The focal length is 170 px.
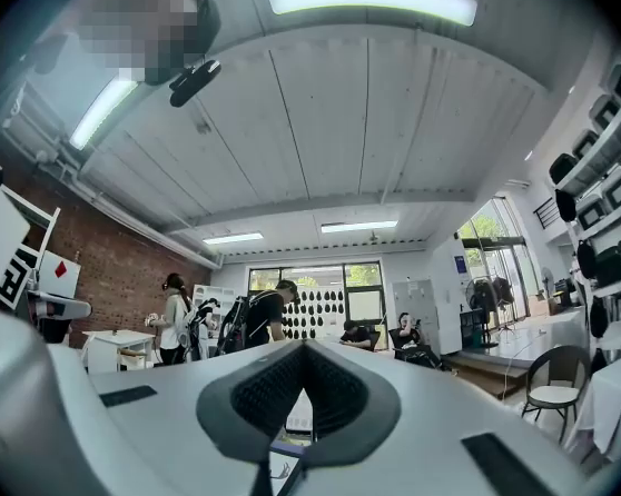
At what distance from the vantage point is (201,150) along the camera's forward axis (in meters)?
1.610

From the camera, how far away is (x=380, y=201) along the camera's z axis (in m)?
2.343

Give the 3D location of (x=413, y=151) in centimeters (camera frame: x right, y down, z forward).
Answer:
(123.2, -116.5, 172.1)

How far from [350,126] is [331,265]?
3.415 metres

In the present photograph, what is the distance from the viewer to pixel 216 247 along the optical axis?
408.7cm

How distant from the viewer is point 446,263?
370.8cm

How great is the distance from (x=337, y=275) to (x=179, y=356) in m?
3.691

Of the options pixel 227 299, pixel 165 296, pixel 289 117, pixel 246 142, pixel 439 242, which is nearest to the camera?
pixel 289 117

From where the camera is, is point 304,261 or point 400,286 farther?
point 304,261

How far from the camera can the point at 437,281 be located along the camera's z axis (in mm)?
3584

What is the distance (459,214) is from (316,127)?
289.8 cm

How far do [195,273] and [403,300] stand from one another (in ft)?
16.698

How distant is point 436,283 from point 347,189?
3.310 metres

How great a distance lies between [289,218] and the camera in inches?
120.13

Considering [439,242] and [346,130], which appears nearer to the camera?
[346,130]

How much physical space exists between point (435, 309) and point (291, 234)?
137.91 inches

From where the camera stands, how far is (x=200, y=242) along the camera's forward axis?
379.4 centimetres

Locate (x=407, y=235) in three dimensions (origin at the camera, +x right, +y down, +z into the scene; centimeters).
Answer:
(229.2, -31.9, 369.0)

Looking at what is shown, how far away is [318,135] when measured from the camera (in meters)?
1.599

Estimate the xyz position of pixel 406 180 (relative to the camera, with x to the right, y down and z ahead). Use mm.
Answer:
(1371, -971, 2167)

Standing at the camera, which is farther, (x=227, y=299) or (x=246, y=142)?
(x=227, y=299)

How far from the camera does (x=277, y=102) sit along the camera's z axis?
1.263 metres

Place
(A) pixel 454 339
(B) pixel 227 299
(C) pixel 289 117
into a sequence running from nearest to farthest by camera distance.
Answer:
(C) pixel 289 117 → (A) pixel 454 339 → (B) pixel 227 299
